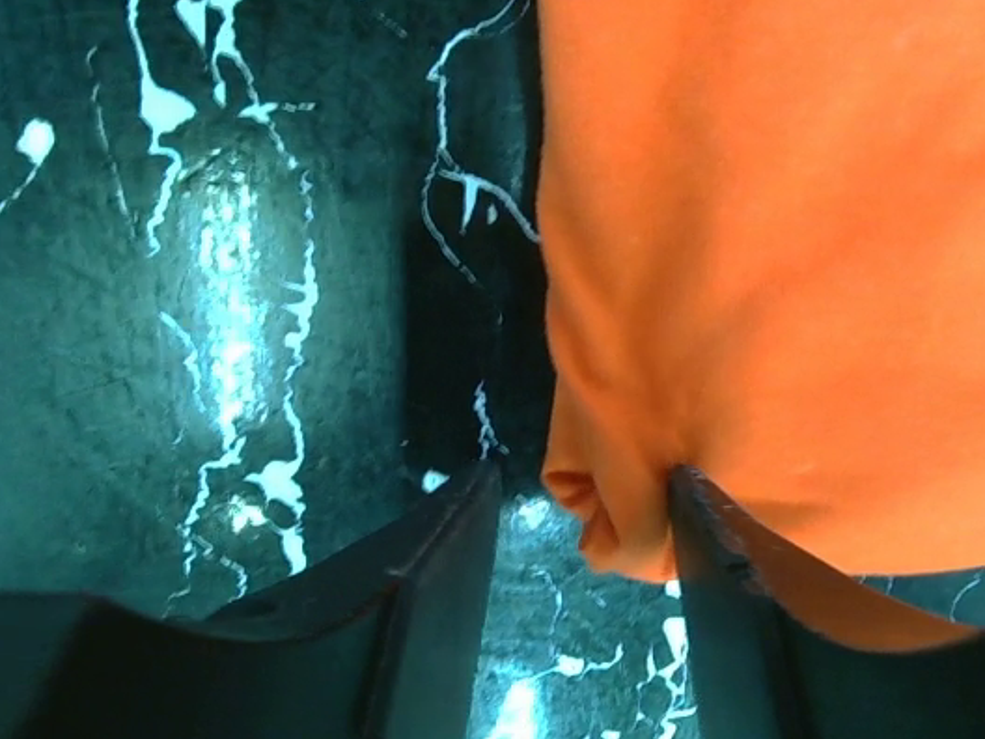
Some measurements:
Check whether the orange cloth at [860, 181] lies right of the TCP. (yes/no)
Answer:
Yes.
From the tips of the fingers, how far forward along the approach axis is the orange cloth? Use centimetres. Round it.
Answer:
3
